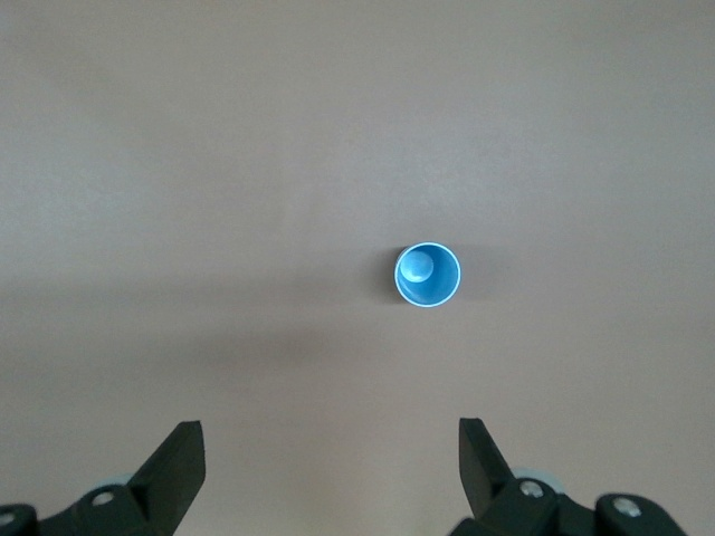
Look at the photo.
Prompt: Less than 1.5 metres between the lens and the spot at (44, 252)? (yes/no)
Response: Yes

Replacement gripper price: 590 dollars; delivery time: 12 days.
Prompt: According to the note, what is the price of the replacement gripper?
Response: The replacement gripper costs 590 dollars.

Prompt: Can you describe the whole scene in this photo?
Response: A blue cup stands open end up on a plain, greyish-beige surface, seen from above. Two black gripper fingers reach in from the bottom corners of the view. Soft shadows and faint reflections fall across the otherwise empty surface.

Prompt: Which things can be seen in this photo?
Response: A blue cup, two black gripper fingers and a plain greyish-beige surface are in view.

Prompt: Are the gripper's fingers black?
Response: Yes, the gripper's fingers are black.

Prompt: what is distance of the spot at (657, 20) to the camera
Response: Roughly 0.581 metres

